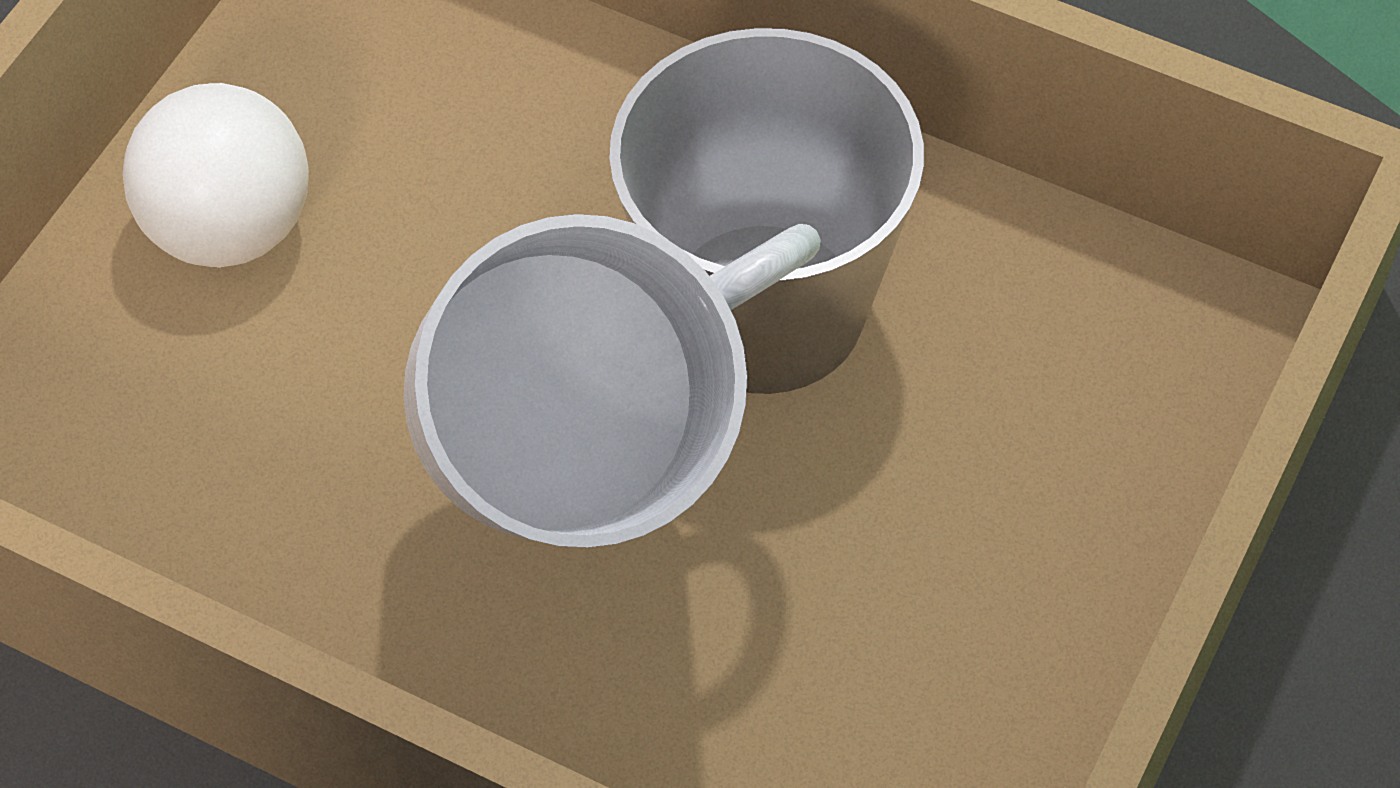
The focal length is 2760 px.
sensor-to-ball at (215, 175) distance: 82.7 centimeters
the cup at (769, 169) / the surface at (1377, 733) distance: 24.8 centimeters
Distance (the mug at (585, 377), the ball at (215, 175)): 13.8 centimeters
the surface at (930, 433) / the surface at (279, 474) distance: 19.7 centimeters
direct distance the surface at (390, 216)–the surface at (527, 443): 13.8 centimeters
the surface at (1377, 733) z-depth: 78.6 centimeters
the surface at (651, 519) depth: 69.2 centimeters
